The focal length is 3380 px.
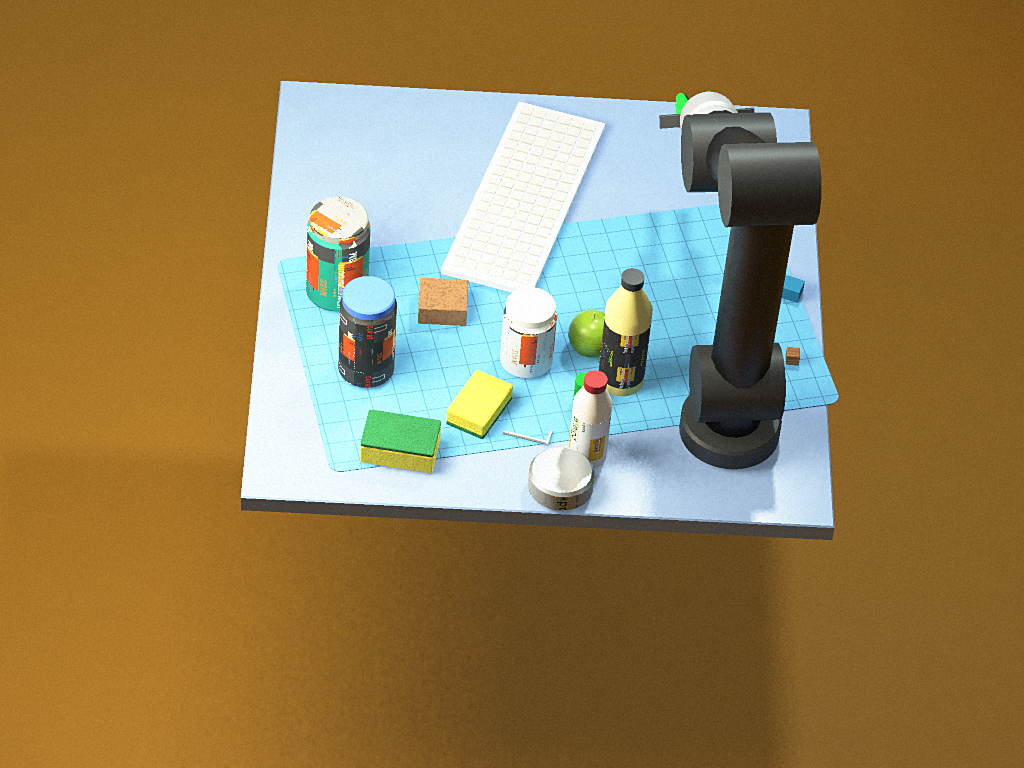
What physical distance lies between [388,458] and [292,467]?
125mm

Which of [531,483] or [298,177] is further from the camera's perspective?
[298,177]

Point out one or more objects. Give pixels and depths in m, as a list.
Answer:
- cube [792,356]: 4.535 m
- jar [528,332]: 4.433 m

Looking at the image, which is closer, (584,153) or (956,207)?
(584,153)

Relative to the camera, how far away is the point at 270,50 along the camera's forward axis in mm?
6022

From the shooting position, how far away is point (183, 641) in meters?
5.115

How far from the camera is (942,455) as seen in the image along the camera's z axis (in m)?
5.458

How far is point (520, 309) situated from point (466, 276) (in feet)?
0.649

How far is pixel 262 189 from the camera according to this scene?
578.2 cm

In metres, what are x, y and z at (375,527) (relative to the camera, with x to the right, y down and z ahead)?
(-0.214, 0.225, 5.288)

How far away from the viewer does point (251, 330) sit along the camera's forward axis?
5.558 m

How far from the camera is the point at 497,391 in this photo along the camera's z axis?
4446mm

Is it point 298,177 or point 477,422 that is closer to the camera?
point 477,422

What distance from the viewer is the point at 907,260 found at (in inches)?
226.56

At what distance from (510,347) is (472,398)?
89 mm

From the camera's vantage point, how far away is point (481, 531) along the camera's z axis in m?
5.295

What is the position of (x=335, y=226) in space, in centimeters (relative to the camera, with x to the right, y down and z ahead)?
(-23.4, -20.8, 447.2)

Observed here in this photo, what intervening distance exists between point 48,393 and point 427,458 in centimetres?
125.7
